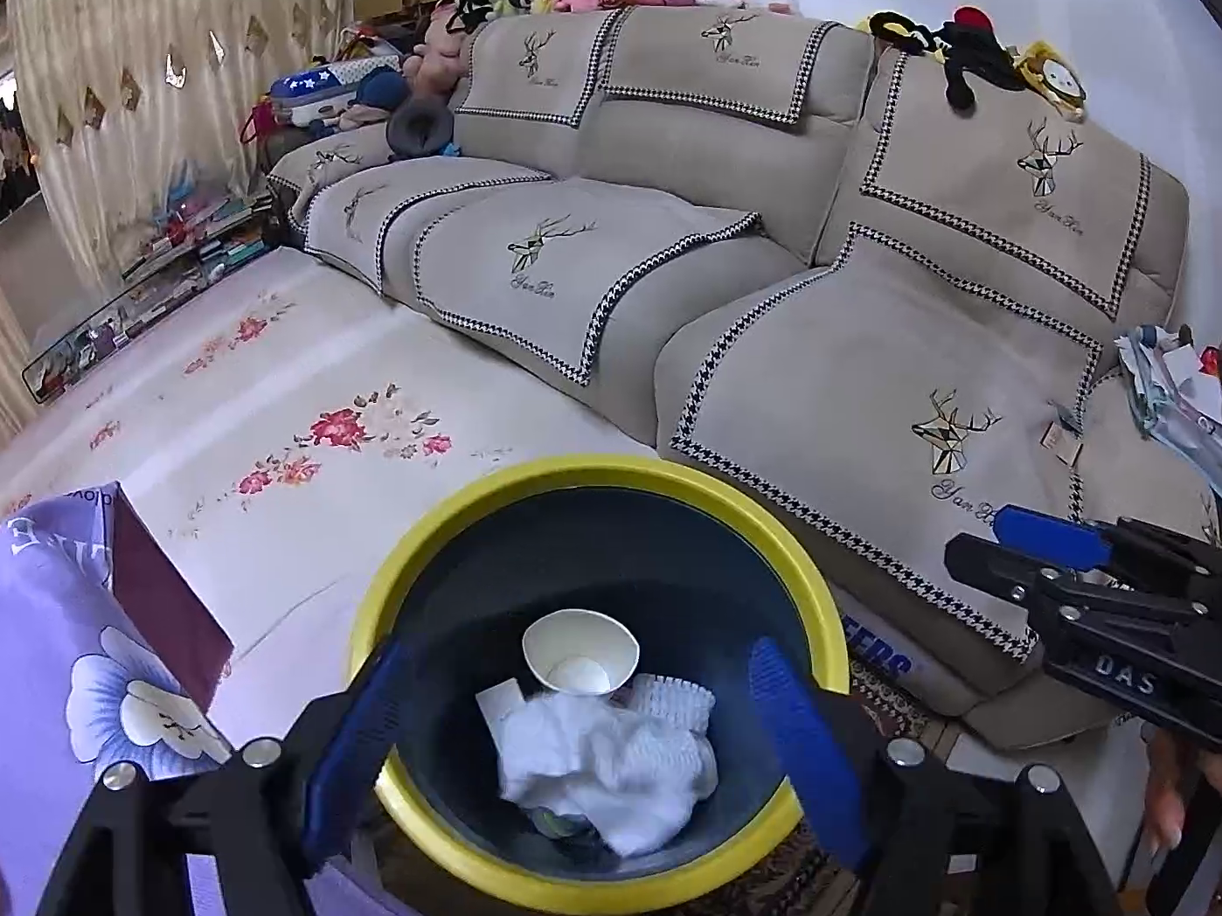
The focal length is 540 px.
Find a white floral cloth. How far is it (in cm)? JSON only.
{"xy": [301, 420], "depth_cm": 107.6}
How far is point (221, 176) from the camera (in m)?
1.711
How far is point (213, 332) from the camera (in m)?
1.400
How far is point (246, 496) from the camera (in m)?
0.940
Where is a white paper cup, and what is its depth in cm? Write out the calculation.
Position in the image: (580, 652)
Endpoints: (523, 652), (639, 652)
Size in pixels = 639 - 523 = 116 px
Physical size ≈ 8.1 cm
Depth = focal length × physical size / size in pixels = 540 × 8.1 / 116 = 37.7 cm
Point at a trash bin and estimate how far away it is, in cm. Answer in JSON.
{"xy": [440, 544], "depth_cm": 27.7}
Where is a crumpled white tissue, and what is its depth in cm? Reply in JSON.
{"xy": [615, 761], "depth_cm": 31.7}
